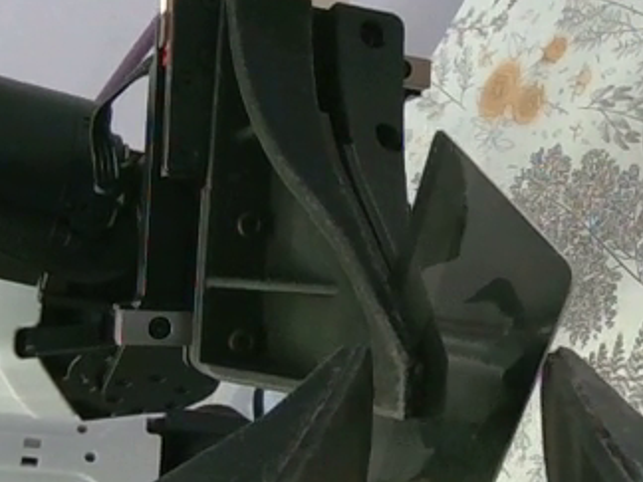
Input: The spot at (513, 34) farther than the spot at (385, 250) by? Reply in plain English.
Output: About 408 mm.
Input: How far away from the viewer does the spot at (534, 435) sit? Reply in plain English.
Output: That's 449 mm.
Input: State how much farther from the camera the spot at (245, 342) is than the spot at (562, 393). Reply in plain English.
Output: Around 103 mm deeper.
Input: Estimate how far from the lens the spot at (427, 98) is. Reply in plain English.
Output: Around 676 mm.
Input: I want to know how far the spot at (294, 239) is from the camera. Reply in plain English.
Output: Estimated at 210 mm.
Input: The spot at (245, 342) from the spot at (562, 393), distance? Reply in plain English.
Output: approx 115 mm
